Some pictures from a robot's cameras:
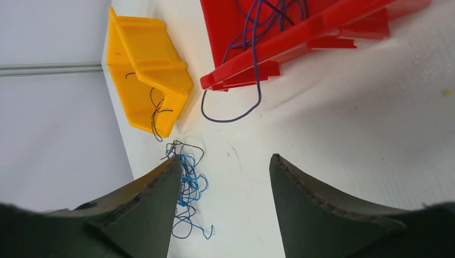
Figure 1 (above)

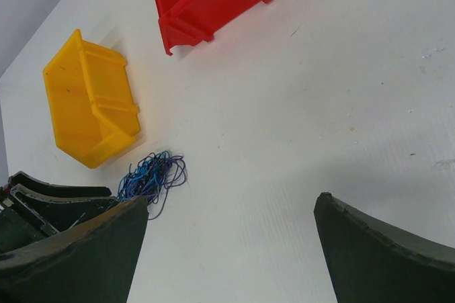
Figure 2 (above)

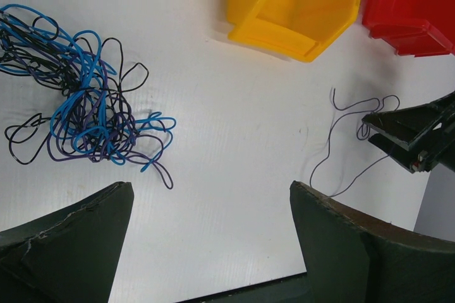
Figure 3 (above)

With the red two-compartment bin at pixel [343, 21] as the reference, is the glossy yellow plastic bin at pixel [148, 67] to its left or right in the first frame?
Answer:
Left.
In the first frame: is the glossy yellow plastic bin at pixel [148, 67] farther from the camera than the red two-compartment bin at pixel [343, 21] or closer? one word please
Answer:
Farther.
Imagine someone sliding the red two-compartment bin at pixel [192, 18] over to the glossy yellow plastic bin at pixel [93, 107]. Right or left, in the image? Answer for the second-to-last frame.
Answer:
Left.
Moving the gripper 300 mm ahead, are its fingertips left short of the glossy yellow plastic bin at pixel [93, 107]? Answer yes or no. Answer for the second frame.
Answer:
No.
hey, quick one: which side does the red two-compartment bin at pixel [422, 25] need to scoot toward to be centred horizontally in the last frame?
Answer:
Left.
